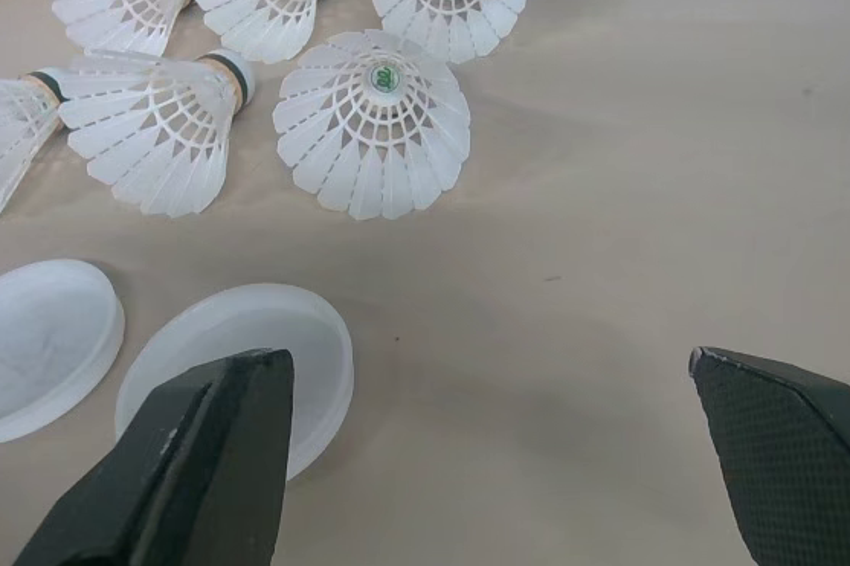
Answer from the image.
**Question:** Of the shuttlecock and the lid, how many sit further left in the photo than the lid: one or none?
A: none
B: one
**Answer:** A

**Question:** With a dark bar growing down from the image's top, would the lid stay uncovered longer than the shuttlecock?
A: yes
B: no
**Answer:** A

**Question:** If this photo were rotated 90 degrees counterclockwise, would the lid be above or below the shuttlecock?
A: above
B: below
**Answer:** B

